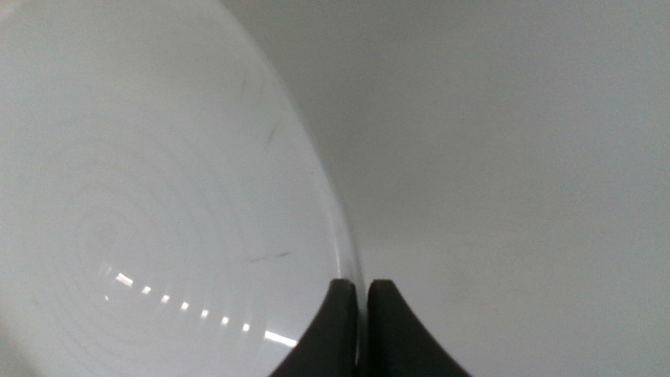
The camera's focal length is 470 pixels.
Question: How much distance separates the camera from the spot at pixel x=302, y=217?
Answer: 0.131 m

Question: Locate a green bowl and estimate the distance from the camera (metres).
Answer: can't see any green bowl

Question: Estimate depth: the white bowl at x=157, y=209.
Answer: 0.137 m

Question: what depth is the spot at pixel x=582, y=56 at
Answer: 0.206 m

